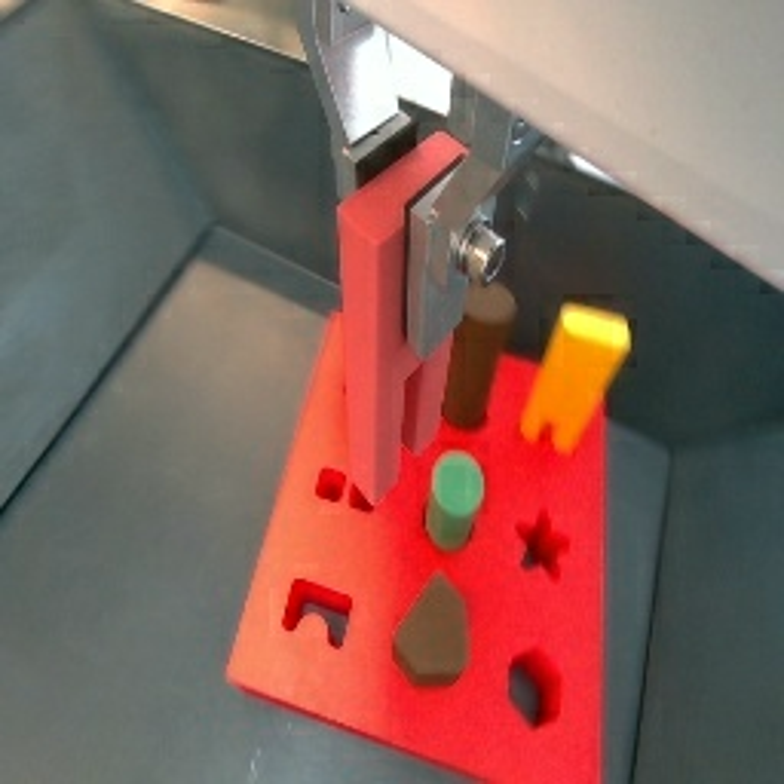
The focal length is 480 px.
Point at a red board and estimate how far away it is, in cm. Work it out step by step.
Position in the image: (537, 614)
Edges: (275, 503), (601, 599)
Size in the image = √((601 - 275)² + (599 - 503)²) = 340 px
Actual size ≈ 22.9 cm
Depth = focal length × actual size / size in the image = 480 × 22.9 / 340 = 32.3 cm
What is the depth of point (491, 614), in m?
0.315
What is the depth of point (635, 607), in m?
0.365
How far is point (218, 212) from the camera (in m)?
0.518
